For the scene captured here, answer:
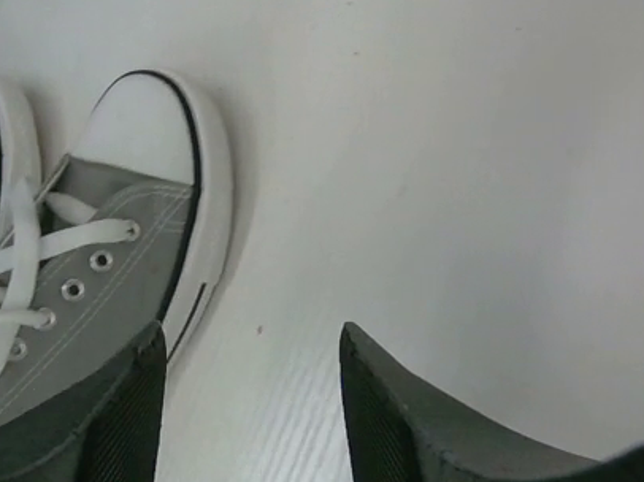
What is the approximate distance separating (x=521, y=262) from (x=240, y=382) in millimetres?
126

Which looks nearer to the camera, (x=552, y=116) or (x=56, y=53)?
(x=552, y=116)

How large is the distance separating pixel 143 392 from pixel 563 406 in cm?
17.0

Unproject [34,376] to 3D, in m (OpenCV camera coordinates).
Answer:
(-0.112, 0.053, 0.230)

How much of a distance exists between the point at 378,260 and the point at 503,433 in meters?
0.180

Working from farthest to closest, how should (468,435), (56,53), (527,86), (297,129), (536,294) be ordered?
(56,53)
(297,129)
(527,86)
(536,294)
(468,435)

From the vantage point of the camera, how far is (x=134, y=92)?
27.7cm

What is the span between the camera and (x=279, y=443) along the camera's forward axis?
0.255 meters

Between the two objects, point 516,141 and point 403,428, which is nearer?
point 403,428

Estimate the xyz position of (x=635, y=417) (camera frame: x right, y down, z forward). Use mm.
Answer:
(107, 61, 222)

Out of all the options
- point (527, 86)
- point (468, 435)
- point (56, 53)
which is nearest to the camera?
point (468, 435)

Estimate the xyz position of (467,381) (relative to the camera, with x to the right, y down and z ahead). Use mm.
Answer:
(55, 54, 241)

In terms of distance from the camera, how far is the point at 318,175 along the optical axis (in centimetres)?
28.5

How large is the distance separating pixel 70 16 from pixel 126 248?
197mm

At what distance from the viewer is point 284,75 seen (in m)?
0.306

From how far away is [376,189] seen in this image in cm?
27.5

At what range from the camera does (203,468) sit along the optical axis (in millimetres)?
261

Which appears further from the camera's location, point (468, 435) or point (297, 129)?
point (297, 129)

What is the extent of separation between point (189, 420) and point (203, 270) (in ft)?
0.221

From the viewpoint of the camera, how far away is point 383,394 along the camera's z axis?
100 millimetres

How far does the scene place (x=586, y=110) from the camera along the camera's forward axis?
257mm

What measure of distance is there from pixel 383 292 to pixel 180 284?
0.087 metres

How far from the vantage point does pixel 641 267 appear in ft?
0.772
